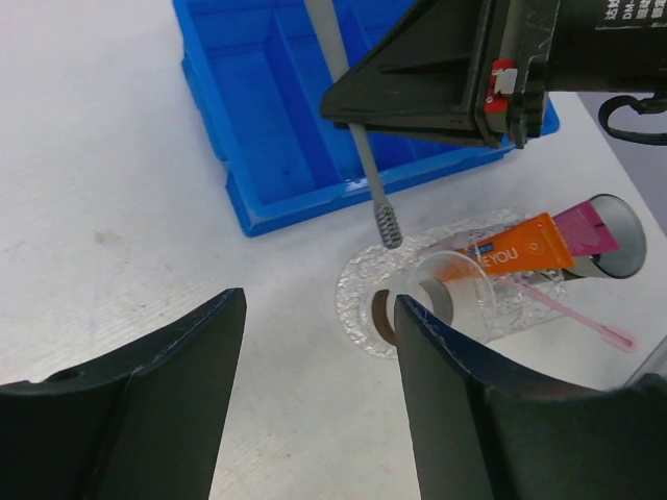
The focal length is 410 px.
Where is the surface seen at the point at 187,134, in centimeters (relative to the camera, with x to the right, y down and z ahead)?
(-13.7, -11.4, 38.7)

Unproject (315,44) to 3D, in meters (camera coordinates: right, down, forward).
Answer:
(-0.017, -0.229, 0.443)

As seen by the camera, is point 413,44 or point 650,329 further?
point 650,329

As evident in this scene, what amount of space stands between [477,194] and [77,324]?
42.9 centimetres

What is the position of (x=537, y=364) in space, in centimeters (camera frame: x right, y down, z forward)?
(23.4, 12.4, 46.1)

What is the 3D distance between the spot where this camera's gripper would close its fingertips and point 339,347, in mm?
255

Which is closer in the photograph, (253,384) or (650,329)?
(253,384)

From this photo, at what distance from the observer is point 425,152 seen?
0.405 metres

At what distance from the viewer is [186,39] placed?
31.8 centimetres

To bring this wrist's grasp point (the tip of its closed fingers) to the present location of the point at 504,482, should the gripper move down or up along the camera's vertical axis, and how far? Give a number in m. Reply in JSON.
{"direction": "down", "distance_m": 0.017}

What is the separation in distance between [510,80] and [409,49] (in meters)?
0.056

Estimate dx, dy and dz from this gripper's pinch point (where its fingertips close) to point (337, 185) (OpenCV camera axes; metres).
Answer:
(0.010, -0.073, 0.183)

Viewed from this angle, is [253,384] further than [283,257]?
No

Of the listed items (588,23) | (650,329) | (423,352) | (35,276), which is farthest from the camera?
(650,329)

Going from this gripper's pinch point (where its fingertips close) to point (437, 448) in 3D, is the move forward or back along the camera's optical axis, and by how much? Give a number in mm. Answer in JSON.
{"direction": "back", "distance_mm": 62}

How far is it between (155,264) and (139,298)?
1.27 inches

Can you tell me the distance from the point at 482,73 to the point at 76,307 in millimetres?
336

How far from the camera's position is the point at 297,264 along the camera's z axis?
0.397m

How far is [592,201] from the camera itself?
383mm

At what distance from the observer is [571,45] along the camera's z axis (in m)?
0.151

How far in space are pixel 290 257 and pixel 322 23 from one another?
0.754 feet

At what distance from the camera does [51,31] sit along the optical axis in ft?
1.200

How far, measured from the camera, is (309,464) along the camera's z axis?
0.364m

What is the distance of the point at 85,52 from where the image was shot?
37.2 centimetres

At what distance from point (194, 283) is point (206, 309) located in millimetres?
257

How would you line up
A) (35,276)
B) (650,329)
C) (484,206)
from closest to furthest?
(35,276)
(484,206)
(650,329)

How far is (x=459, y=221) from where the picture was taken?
0.468m
